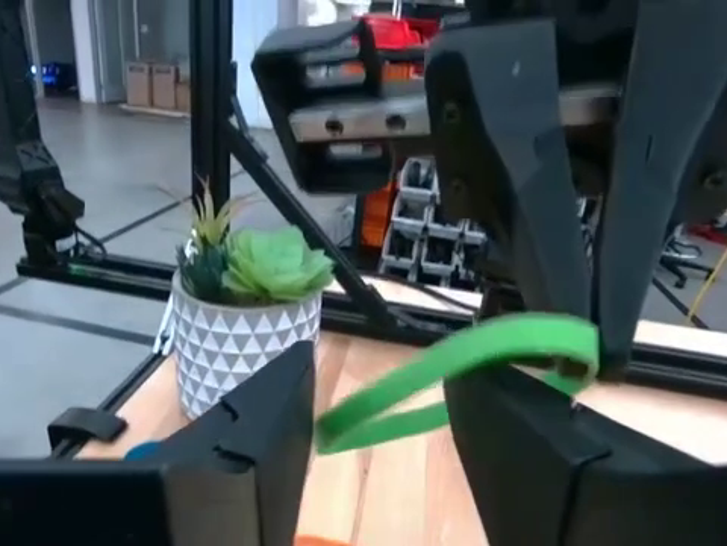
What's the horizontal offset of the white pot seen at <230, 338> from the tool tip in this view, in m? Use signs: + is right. -0.087
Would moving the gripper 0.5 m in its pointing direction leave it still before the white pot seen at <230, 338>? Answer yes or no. no
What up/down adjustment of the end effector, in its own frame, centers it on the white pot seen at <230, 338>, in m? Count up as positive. -0.123
